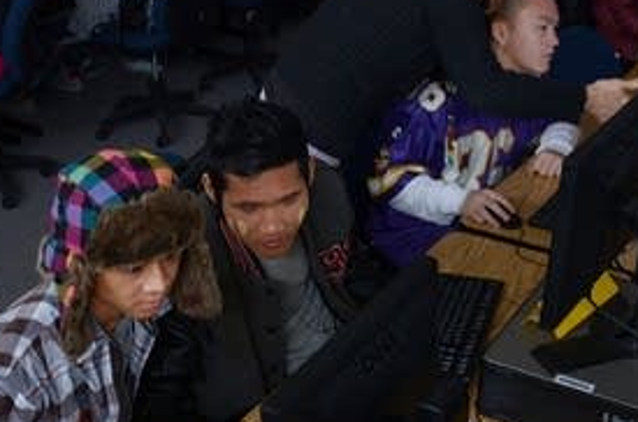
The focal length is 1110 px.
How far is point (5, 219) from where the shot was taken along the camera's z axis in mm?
3994

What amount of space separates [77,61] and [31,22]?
1016mm

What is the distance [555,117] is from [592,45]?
916 millimetres

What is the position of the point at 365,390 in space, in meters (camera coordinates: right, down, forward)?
(0.04, 0.18, 1.09)

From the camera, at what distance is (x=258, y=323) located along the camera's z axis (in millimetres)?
1834

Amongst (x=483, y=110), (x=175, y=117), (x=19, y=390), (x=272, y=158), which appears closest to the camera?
(x=19, y=390)

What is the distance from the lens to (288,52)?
2.58 m

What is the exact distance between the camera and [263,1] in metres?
5.16

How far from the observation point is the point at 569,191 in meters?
1.46

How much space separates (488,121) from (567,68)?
31.0 inches

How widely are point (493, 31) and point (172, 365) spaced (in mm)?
1218

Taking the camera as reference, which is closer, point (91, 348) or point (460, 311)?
point (91, 348)

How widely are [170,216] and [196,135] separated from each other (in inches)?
131

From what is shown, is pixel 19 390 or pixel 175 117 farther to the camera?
pixel 175 117

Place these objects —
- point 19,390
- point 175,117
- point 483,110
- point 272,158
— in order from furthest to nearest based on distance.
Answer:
point 175,117 → point 483,110 → point 272,158 → point 19,390

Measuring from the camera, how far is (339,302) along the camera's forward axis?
1915 mm

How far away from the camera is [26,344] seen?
1.43 metres

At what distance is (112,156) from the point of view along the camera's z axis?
1.96m

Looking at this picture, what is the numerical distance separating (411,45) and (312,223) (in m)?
0.62

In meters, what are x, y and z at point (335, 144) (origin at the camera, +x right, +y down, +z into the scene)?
(0.03, -0.15, 2.46)

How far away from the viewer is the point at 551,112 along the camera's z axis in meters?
2.43

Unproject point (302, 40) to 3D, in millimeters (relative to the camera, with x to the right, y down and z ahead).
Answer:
(-38, -391, 2554)
